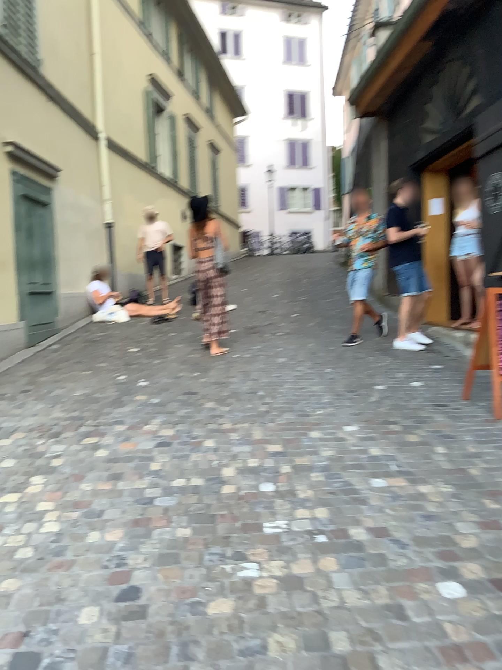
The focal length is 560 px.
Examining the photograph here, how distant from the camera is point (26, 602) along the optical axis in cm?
206

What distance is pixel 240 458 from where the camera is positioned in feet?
10.8

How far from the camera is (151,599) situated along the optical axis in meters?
2.07

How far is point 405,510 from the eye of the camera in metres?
2.66

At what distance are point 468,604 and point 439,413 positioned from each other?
83.6 inches

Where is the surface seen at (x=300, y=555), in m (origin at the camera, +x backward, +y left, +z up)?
(-2.33, -0.21, -0.95)

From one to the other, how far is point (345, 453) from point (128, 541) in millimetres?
1438

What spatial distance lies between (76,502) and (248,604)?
1138 millimetres

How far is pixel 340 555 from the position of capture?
232 cm

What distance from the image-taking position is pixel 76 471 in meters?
3.11

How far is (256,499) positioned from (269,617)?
84 cm

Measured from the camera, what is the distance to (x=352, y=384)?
4.79 metres

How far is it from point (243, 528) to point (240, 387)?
7.45 ft

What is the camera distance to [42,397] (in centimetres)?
445

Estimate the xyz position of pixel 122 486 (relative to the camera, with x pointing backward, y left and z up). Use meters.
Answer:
(-2.93, 0.67, -0.84)

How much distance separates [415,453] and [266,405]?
130cm

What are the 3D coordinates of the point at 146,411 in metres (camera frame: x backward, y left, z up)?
(-4.14, 0.77, -0.62)

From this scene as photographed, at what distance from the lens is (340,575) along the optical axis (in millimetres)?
2186
